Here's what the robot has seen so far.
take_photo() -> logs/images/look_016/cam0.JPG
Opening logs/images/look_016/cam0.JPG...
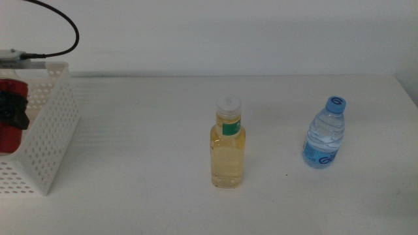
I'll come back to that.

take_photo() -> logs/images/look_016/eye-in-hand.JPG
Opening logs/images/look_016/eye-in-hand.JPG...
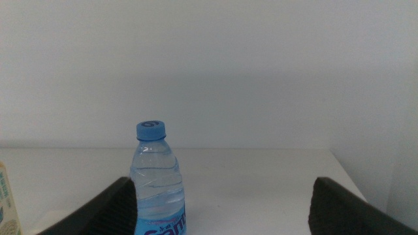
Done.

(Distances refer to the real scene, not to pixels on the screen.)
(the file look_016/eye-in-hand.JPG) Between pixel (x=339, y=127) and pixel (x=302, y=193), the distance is 0.220 meters.
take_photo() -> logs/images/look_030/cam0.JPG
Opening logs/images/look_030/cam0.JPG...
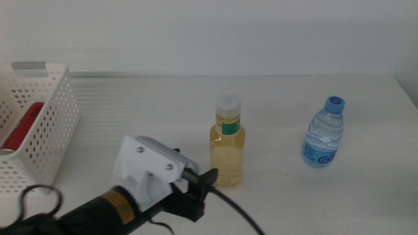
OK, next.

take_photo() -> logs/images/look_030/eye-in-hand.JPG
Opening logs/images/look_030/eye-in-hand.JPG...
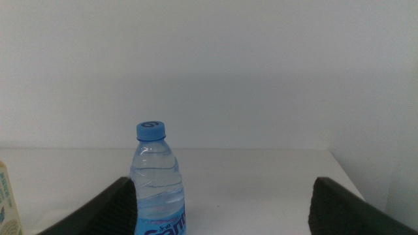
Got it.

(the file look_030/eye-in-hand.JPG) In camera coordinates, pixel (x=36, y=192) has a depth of 0.498 meters.
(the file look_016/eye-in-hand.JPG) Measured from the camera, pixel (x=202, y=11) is 0.584 meters away.
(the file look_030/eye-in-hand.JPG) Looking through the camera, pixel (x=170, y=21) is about 0.595 meters away.
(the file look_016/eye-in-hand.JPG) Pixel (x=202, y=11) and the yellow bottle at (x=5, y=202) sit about 0.450 meters from each other.
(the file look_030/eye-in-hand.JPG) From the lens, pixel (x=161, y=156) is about 0.325 meters away.
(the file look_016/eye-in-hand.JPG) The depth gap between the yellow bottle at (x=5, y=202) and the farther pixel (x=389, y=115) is 0.284 meters.
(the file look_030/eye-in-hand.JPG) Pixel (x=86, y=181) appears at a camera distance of 0.534 meters.
